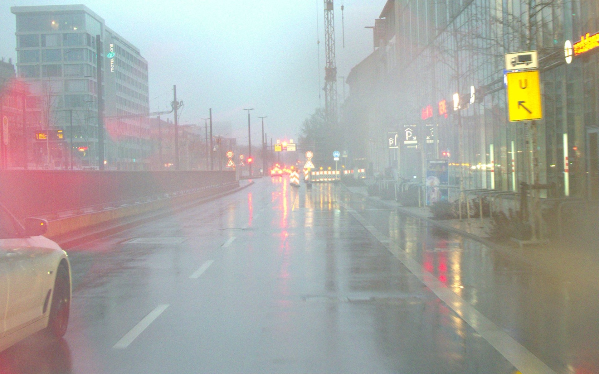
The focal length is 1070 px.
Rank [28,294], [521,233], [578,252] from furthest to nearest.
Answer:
[521,233] > [578,252] > [28,294]

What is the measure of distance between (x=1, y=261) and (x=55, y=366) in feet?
3.40

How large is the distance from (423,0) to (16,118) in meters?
33.6

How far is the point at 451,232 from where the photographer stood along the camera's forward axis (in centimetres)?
1956

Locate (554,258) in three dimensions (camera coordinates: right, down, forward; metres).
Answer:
(4.64, 1.36, 19.34)

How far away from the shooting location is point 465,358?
19.5 meters

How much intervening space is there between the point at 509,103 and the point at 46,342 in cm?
1309

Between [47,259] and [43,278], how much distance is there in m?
0.25

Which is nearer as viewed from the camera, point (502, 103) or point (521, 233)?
point (502, 103)

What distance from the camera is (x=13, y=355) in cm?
790

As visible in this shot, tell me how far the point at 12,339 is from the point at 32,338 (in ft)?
1.84

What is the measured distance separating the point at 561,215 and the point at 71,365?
13.1 meters

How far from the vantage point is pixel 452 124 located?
19.7 meters

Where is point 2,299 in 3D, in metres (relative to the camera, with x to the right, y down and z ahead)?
(-2.00, 0.78, 7.22)

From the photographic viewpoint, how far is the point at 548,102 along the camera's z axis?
1939 centimetres

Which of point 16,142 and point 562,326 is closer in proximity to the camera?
point 562,326

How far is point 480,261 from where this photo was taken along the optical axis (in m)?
19.4

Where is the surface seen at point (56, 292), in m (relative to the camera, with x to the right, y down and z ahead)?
(-2.00, 0.90, 8.85)

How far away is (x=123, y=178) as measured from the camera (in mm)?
29148

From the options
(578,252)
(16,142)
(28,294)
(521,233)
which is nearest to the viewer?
(28,294)

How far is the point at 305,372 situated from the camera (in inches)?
307

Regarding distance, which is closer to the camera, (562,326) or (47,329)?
(47,329)

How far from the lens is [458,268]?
1960cm
